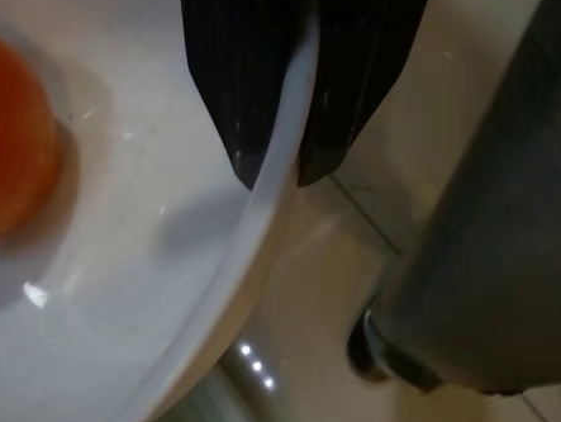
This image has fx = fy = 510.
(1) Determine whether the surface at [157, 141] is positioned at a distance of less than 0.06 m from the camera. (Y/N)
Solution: N
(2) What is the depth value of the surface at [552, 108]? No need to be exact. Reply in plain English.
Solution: Approximately 0.10 m.
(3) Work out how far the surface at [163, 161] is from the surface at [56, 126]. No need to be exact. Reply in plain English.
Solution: About 0.04 m, straight-line.
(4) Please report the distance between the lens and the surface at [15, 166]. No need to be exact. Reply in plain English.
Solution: Approximately 0.13 m.
